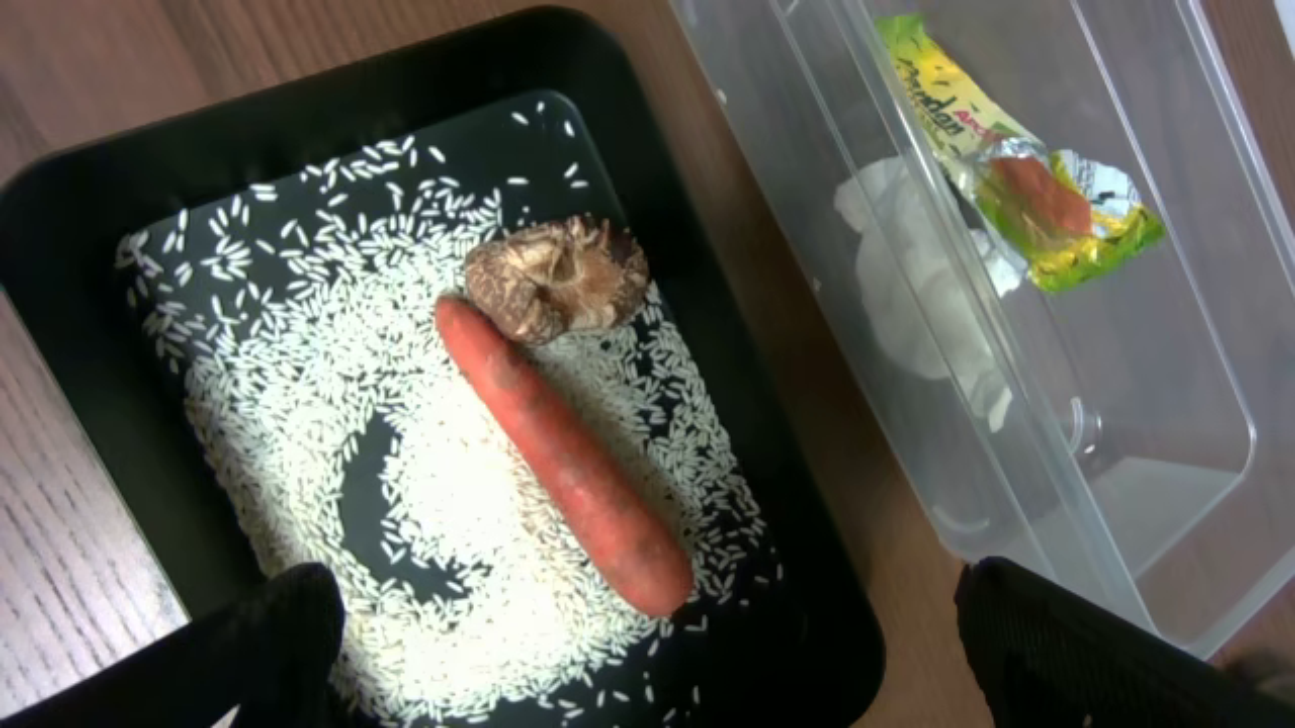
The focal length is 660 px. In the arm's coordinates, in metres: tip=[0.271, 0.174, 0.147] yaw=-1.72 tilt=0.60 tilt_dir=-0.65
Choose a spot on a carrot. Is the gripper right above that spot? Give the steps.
Carrot: pixel (567, 466)
Spot straight below the gripper: (516, 479)
Offset right in the picture ≈ 0.014 m
Offset up in the picture ≈ 0.006 m
Picture right, in the arm's axes = (cos(yaw), sin(yaw)) = (cos(-1.72), sin(-1.72)) = (-0.149, -0.989)
Picture up, in the arm's axes = (-sin(yaw), cos(yaw)) = (0.989, -0.149)
Move = offset right × picture right + offset up × picture up = 0.014 × (-0.149, -0.989) + 0.006 × (0.989, -0.149) = (0.004, -0.015) m
Goal = tip + move = (0.271, 0.174) + (0.004, -0.015) = (0.275, 0.159) m
Length of the move = √(0.004² + (-0.015)²) = 0.016 m
Lined up (within 0.02 m)? 0.016 < 0.02, so yes
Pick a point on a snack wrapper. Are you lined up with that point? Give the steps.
Snack wrapper: pixel (1032, 193)
Spot straight below the gripper: (516, 479)
Offset right in the picture ≈ 0.174 m
Offset up in the picture ≈ 0.106 m
Picture right, in the arm's axes = (cos(yaw), sin(yaw)) = (cos(-1.72), sin(-1.72)) = (-0.149, -0.989)
Picture up, in the arm's axes = (-sin(yaw), cos(yaw)) = (0.989, -0.149)
Move = offset right × picture right + offset up × picture up = 0.174 × (-0.149, -0.989) + 0.106 × (0.989, -0.149) = (0.079, -0.188) m
Goal = tip + move = (0.271, 0.174) + (0.079, -0.188) = (0.350, -0.014) m
Length of the move = √(0.079² + (-0.188)²) = 0.204 m
Lined up (within 0.02 m)? 0.204 ≥ 0.02, so no
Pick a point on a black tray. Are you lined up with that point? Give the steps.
Black tray: pixel (81, 203)
Spot straight below the gripper: (516, 479)
Offset right in the picture ≈ -0.128 m
Offset up in the picture ≈ 0.084 m
Picture right, in the arm's axes = (cos(yaw), sin(yaw)) = (cos(-1.72), sin(-1.72)) = (-0.149, -0.989)
Picture up, in the arm's axes = (-sin(yaw), cos(yaw)) = (0.989, -0.149)
Move = offset right × picture right + offset up × picture up = -0.128 × (-0.149, -0.989) + 0.084 × (0.989, -0.149) = (0.102, 0.114) m
Goal = tip + move = (0.271, 0.174) + (0.102, 0.114) = (0.373, 0.288) m
Length of the move = √(0.102² + 0.114²) = 0.153 m
Lined up (within 0.02 m)? 0.153 ≥ 0.02, so no
